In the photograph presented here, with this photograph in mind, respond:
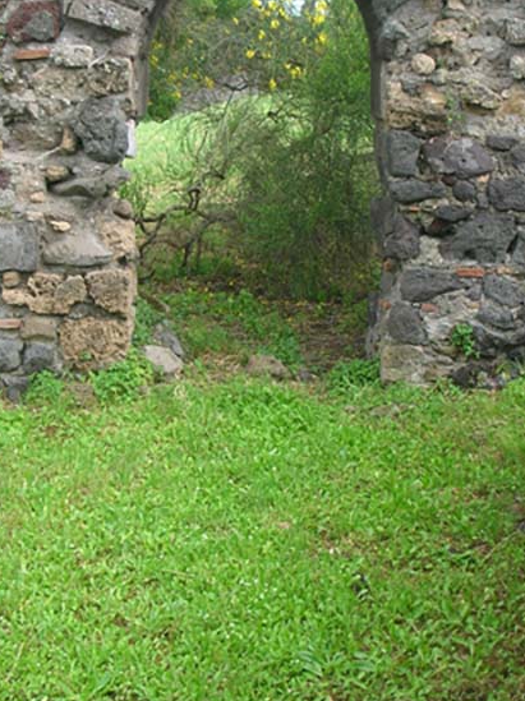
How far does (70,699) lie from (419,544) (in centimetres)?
150

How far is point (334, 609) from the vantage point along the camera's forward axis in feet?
11.9

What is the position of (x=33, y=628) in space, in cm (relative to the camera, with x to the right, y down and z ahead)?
(-79, 95, 362)

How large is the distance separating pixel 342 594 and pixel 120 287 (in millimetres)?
2846

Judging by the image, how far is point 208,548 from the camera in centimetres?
414

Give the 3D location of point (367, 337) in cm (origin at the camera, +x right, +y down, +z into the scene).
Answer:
(71, -9, 699)

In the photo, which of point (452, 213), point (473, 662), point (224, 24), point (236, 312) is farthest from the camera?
point (224, 24)

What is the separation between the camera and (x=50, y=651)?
3.47 m

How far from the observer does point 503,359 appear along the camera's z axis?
6200 millimetres

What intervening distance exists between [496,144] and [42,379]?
9.80 ft

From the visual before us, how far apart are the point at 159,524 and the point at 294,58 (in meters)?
5.58

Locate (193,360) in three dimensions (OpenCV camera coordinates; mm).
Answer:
(-443, 62, 6650)

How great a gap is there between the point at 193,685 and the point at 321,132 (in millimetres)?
5982

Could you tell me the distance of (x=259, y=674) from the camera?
3292 millimetres

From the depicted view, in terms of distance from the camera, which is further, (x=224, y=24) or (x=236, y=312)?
(x=224, y=24)

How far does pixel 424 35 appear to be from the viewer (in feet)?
19.7

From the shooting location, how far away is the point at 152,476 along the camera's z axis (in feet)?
15.8

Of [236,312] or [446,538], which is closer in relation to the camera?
[446,538]

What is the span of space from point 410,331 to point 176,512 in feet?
7.47

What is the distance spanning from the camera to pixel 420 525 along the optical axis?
167 inches

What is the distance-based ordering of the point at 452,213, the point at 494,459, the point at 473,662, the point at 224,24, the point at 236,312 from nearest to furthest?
the point at 473,662
the point at 494,459
the point at 452,213
the point at 236,312
the point at 224,24

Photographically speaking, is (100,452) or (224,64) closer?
(100,452)

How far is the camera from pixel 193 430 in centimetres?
537
